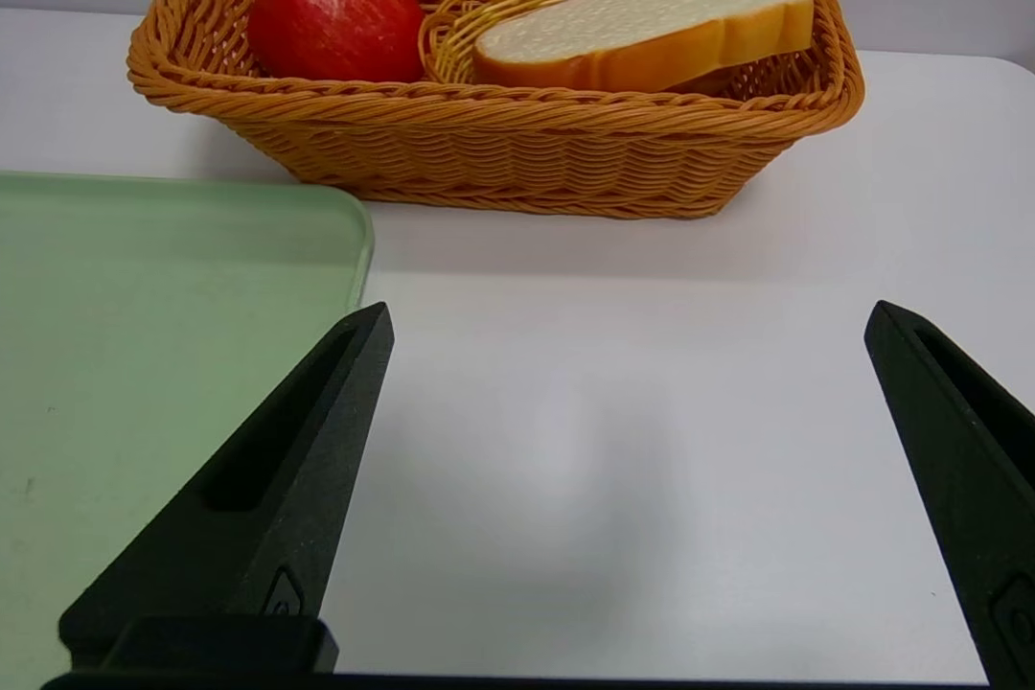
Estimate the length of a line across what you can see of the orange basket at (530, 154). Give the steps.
Actual size ≈ 26.8 cm
Edges: (168, 109), (859, 109)
Apparent size = 859 − 168 = 691 px
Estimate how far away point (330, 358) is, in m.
0.105
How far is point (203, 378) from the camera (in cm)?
26.1
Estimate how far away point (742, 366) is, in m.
0.283
